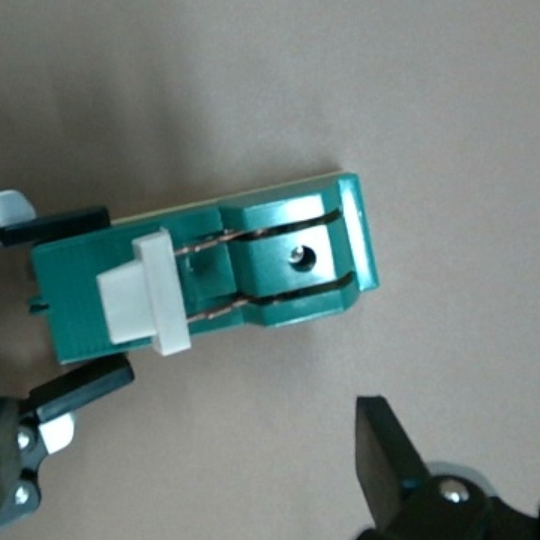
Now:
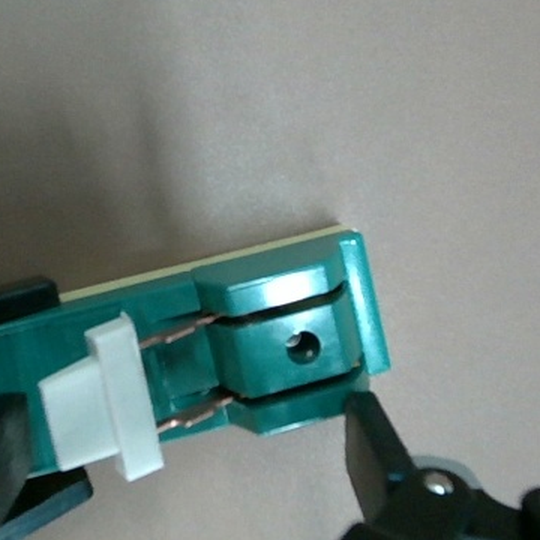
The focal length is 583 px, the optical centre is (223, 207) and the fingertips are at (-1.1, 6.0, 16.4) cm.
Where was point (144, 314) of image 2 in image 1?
[178, 232]
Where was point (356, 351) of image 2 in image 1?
[347, 266]
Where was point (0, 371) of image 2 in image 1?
[65, 274]
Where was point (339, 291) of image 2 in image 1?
[334, 216]
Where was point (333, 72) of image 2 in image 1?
[340, 41]
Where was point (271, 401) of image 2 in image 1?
[277, 300]
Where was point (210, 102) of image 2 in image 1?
[235, 65]
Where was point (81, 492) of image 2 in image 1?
[125, 376]
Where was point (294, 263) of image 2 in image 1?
[299, 192]
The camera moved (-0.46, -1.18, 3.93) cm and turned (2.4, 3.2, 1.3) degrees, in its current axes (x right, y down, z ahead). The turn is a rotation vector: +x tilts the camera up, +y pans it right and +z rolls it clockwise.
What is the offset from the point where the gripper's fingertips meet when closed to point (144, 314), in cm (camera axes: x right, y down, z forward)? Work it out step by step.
In image 1: (178, 232)
Lens distortion: small
Corrected for the turn = (178, 232) rotated by (-2.4, -3.2, -1.3) degrees = (146, 258)
Disparity in y = 258 - 314 = -56 px
Pixels from centre = 258 - 207 = 51 px
Depth = (focal length * move down - pixels from centre * move ahead) / disparity = (583 * (-1.18) - 51 * 3.93) / (-56) = (-687.94 - 200.43) / (-56) = -888.37 / (-56) = 15.9 cm
Right of the camera = (x - centre x) * depth / focal length = (144 - 223) * 15.9 / 583 = -2.2 cm
Down from the camera = (y - centre y) * depth / focal length = (314 - 207) * 15.9 / 583 = 2.9 cm
From the fingertips = (right, down, depth) - fingertips = (-2.2, 2.9, 15.9) - (-1.1, 6.0, 16.4) = (-1.1, -3.1, -0.5) cm
Between the fingers? no
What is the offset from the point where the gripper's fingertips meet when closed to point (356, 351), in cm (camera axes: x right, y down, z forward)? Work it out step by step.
In image 1: (347, 266)
Lens distortion: small
Corrected for the turn = (347, 266) rotated by (-2.4, -3.2, -1.3) degrees = (315, 288)
Disparity in y = 288 - 351 = -63 px
Pixels from centre = 288 - 207 = 81 px
Depth = (focal length * move down - pixels from centre * move ahead) / disparity = (583 * (-1.18) - 81 * 3.93) / (-63) = (-687.94 - 318.33) / (-63) = -1006.27 / (-63) = 16.0 cm
Right of the camera = (x - centre x) * depth / focal length = (356 - 223) * 16.0 / 583 = 3.7 cm
Down from the camera = (y - centre y) * depth / focal length = (351 - 207) * 16.0 / 583 = 4.0 cm
From the fingertips = (right, down, depth) - fingertips = (3.7, 4.0, 16.0) - (-1.1, 6.0, 16.4) = (4.8, -2.0, -0.4) cm
Between the fingers? no
